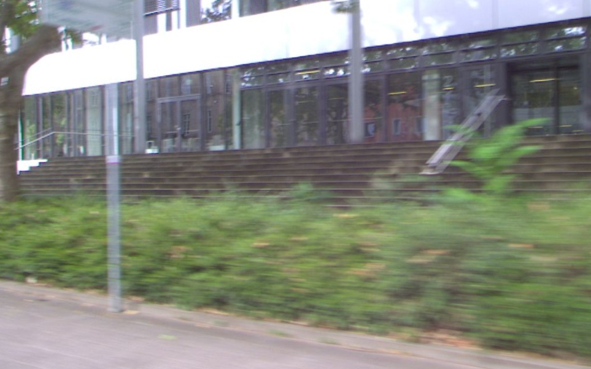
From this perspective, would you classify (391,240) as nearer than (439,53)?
Yes

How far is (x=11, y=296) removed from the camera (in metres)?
7.59

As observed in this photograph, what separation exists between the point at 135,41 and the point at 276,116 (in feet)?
58.0

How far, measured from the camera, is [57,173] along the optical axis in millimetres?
21020

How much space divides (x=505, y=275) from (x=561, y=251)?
0.46 meters

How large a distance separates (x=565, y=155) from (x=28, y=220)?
952 cm

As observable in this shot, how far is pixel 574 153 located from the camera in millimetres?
11382

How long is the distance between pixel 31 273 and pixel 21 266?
17 centimetres

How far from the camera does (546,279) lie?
427cm

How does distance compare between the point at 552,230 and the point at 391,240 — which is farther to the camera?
the point at 391,240

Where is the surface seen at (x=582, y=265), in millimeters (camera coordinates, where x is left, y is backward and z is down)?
(-1963, -3965, 535)

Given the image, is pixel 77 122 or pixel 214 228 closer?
pixel 214 228

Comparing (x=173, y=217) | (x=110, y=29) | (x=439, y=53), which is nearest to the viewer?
(x=110, y=29)

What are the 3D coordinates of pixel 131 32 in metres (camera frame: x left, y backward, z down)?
(1.72, -6.57, -1.55)

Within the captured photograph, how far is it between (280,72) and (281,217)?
18619 mm

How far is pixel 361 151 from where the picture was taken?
1470 centimetres

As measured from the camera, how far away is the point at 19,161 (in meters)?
9.48

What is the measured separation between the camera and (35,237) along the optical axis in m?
7.94

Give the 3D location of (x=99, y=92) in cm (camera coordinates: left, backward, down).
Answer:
(917, -2941, -419)

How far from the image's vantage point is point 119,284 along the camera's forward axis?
6523mm

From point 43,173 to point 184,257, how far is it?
16676mm

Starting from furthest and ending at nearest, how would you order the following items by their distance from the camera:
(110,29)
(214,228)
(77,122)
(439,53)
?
(77,122), (439,53), (214,228), (110,29)

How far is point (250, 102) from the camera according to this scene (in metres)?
23.5
